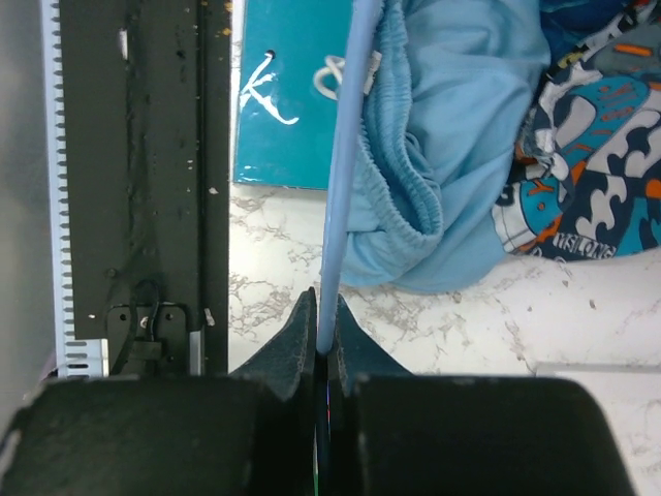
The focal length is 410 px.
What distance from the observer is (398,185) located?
30.6 centimetres

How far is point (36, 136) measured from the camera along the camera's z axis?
13.68 inches

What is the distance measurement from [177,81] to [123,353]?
25.2cm

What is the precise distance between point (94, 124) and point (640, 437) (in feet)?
2.155

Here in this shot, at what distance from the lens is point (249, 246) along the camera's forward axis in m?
0.382

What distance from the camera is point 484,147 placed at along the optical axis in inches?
12.43

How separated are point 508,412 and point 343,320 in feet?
0.274

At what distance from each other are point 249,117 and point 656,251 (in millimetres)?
449

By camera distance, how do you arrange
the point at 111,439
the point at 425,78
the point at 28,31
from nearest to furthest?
the point at 111,439 < the point at 425,78 < the point at 28,31

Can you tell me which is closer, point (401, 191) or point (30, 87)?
point (401, 191)

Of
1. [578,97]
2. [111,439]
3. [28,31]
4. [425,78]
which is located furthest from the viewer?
[28,31]

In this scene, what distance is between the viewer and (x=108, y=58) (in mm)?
347

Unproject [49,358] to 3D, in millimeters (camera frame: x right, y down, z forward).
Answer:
(-257, 100, 368)

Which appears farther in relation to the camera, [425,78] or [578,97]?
[425,78]

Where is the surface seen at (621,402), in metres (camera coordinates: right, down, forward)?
(0.328, 0.172, 0.448)

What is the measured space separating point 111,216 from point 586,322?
1.614ft

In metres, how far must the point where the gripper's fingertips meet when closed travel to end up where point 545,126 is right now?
0.212

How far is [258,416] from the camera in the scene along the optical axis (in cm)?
3.7

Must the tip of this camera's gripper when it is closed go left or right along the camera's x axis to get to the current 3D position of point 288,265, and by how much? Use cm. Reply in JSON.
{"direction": "left", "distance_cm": 3.6}

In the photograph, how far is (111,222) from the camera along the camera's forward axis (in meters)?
0.361

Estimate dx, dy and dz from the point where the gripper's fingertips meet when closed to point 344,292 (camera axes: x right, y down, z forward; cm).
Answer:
(1.7, 2.2, 24.9)

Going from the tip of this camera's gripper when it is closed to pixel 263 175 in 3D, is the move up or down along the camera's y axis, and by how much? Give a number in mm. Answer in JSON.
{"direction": "up", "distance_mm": 85}

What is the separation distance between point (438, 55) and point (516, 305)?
26.3 centimetres

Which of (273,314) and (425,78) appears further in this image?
(273,314)

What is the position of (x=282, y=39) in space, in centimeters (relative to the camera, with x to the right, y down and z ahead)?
(-3.9, -17.8, 34.1)

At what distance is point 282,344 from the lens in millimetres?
97

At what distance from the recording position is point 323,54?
34.4 centimetres
